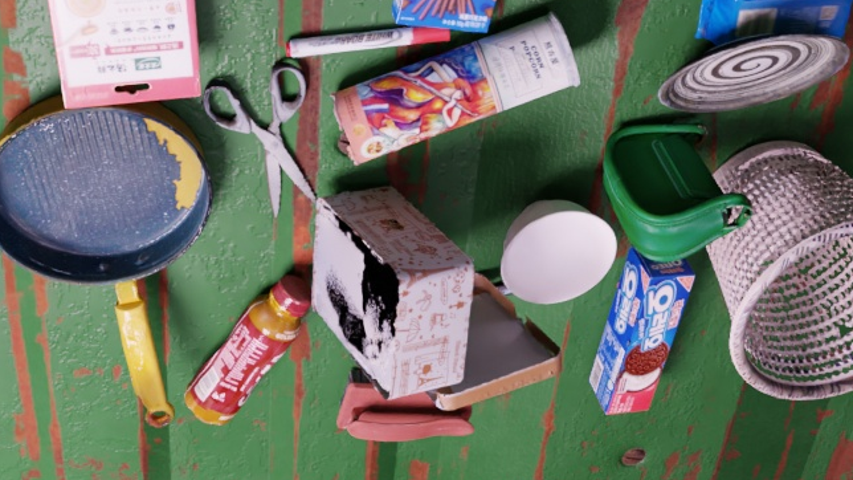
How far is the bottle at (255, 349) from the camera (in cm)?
121.3
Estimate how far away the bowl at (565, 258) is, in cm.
121.8
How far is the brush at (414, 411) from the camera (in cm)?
130.7
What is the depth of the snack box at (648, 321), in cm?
132.9
